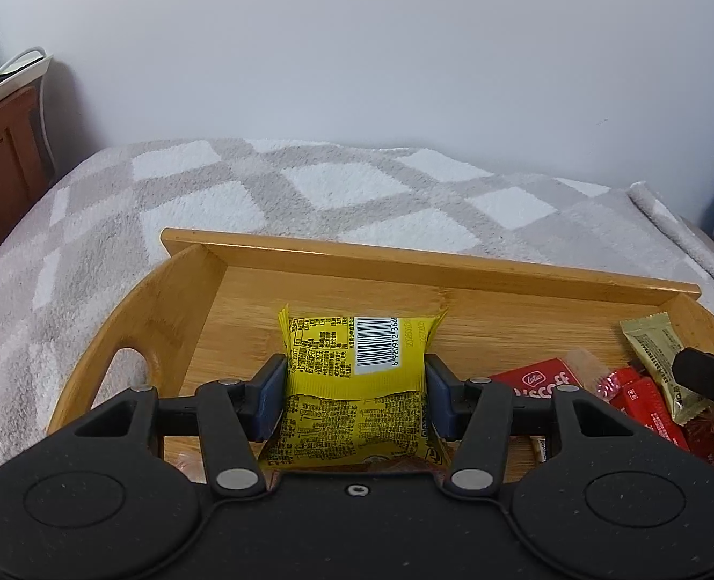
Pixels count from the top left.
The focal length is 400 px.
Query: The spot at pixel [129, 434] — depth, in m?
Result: 0.071m
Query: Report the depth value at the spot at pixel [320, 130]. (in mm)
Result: 430mm
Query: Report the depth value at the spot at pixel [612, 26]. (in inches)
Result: 11.9in
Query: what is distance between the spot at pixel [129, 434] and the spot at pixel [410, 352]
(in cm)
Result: 9.6cm
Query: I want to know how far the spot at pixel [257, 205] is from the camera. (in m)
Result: 0.296m
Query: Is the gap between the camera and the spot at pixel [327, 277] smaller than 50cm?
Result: yes
